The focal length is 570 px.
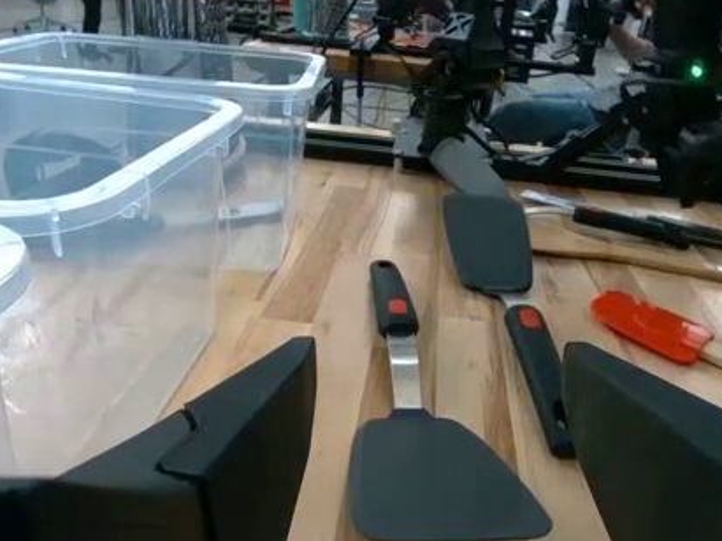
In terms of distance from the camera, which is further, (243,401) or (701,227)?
(701,227)

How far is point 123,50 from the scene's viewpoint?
1.867 feet

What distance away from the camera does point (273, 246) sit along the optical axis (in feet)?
1.562

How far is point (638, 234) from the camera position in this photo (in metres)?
0.590

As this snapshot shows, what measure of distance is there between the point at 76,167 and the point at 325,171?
35.6cm

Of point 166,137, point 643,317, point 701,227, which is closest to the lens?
point 166,137

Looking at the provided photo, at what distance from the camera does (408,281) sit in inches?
18.68

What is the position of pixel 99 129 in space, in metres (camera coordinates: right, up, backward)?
(-0.170, 0.092, -0.380)

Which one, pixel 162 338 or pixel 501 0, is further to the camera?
pixel 501 0

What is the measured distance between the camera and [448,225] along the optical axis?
517mm

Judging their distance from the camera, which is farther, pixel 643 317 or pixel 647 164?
pixel 647 164

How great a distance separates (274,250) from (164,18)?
0.314 metres

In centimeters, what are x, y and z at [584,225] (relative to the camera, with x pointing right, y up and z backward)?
(24.2, 4.8, -60.3)

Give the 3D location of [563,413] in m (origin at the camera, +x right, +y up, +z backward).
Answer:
(0.116, -0.082, -0.317)

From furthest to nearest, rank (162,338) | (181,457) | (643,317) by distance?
(643,317)
(162,338)
(181,457)

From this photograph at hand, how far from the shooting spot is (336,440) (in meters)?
0.311

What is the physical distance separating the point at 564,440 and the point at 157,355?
0.229 m

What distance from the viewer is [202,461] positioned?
0.209 feet

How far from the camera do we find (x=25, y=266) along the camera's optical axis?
0.547 ft

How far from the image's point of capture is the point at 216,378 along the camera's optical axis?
1.152ft

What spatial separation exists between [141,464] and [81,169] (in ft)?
1.251

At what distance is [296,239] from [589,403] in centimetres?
45.2

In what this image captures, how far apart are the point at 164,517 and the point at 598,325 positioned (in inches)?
16.97
